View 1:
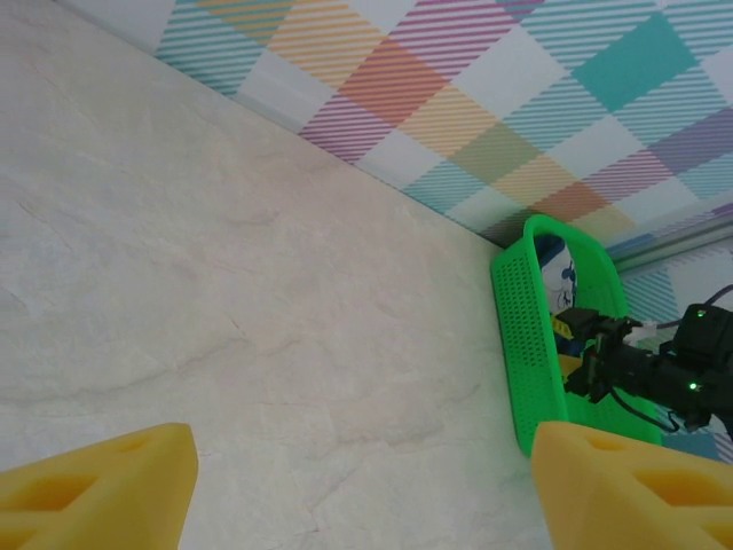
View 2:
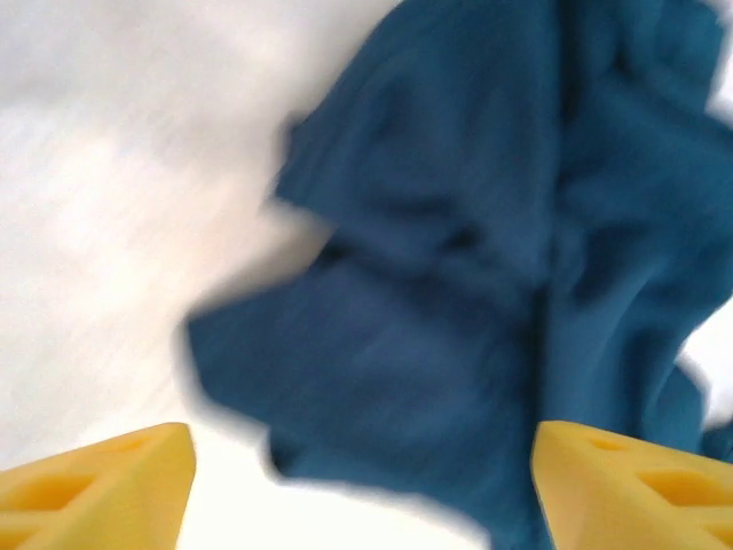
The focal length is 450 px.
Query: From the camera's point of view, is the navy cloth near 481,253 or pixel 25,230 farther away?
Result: The navy cloth near 481,253
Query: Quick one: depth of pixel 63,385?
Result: Around 15.2 cm
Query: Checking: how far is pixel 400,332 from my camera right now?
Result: Around 16.5 cm
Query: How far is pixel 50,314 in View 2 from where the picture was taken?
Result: Around 14.6 cm
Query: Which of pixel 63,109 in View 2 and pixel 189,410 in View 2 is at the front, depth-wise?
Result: Pixel 63,109 in View 2
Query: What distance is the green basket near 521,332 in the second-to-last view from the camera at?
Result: Around 62.8 cm
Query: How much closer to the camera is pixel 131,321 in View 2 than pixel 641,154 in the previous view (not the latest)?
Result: 41.9 cm
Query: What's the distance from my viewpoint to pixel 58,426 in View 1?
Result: Around 31.3 cm
